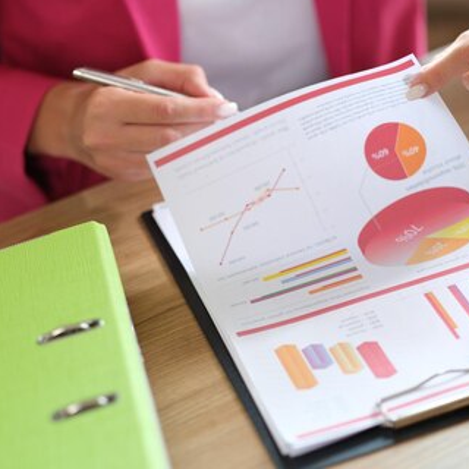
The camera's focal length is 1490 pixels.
Quick one: the clipboard clip or the silver pen, which is farther out from the camera?
a: the silver pen b: the clipboard clip
=> a
Quick one: depth of the printed report page at (355,255)?
a: 52cm b: 92cm
=> b
Given 220cm, is the spot at (12,274) nearer the camera than that?
a: No b: Yes
=> b
Give the depth of the spot at (333,287) relative to the camera.
a: 172cm b: 91cm
=> b
Check: the spot at (6,129) nearer than 200cm to camera?
a: No b: Yes
=> b
What is the depth value of the spot at (71,134)?
a: 290cm b: 105cm c: 175cm d: 63cm
=> b
Quick check: how far is the spot at (333,287) from the silver pen at (122,82)?
a: 7cm b: 15cm c: 23cm d: 10cm
=> c
